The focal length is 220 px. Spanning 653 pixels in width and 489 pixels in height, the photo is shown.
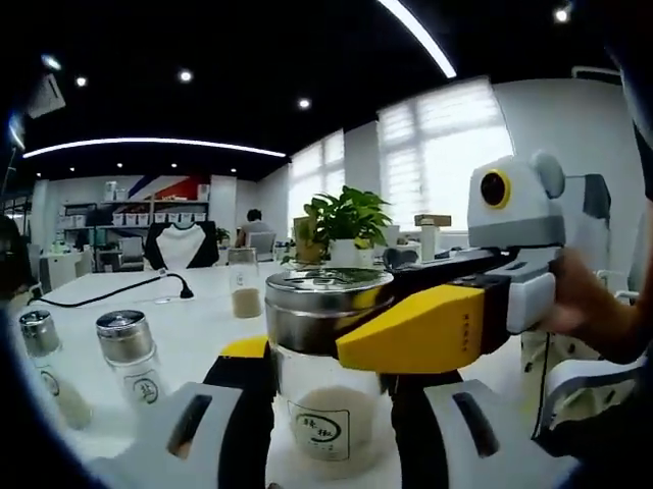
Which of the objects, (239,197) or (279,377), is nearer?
(279,377)

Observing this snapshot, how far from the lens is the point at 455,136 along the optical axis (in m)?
1.883

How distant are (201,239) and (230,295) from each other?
72.4 centimetres

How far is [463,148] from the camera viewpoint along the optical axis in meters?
1.839

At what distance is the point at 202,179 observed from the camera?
4431mm

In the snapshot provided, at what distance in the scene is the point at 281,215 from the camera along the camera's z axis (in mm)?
4597

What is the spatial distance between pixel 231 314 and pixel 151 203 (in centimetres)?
496.9

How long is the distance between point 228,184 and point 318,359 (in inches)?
221.55

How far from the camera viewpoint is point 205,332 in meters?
0.261

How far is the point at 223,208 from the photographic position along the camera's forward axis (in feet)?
15.336

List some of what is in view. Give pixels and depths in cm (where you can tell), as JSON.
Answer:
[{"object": "upright clear glass seasoning bottle", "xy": [324, 396]}, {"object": "white tabletop", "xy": [204, 336], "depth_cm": 24.9}]

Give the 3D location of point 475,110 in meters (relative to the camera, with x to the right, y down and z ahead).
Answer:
(1.573, -1.462, 1.632)

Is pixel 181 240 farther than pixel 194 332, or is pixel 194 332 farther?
pixel 181 240

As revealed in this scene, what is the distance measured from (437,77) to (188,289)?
3.115 m

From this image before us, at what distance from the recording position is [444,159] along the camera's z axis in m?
2.032

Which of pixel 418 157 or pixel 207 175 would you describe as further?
pixel 207 175

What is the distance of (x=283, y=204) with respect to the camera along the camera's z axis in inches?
178.68

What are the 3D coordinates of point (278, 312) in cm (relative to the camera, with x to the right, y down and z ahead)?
(-2.0, 2.6, 7.4)
